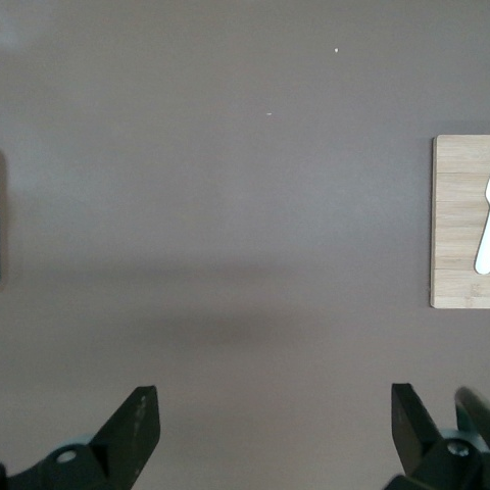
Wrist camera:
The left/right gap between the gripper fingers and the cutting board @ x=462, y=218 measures 23.5 centimeters to the right.
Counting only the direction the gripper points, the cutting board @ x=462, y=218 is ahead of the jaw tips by 37.9 centimeters.
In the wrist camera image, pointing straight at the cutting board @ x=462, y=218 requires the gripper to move up.
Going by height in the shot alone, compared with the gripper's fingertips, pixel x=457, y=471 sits lower.
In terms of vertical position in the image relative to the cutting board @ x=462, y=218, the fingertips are further down.
